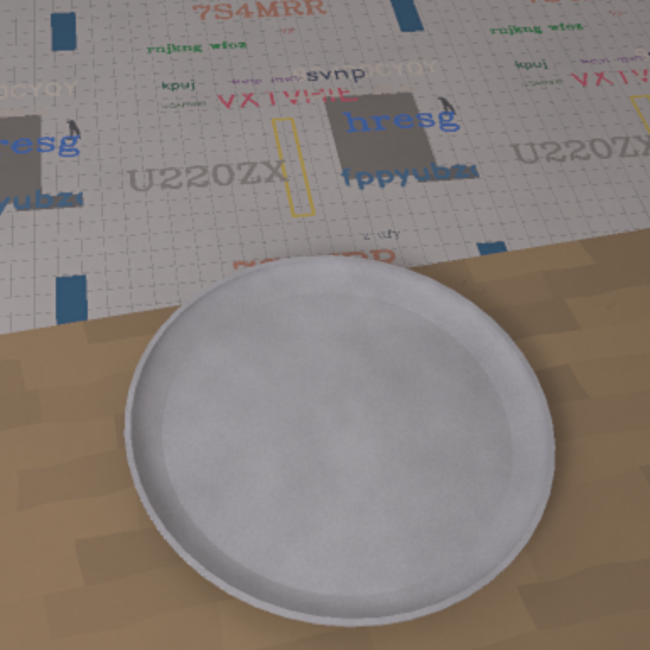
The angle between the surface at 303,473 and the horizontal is 0 degrees.
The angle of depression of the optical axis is 52 degrees.
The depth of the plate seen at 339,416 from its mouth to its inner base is 0.8 cm.
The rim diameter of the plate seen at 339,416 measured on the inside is 14.0 cm.
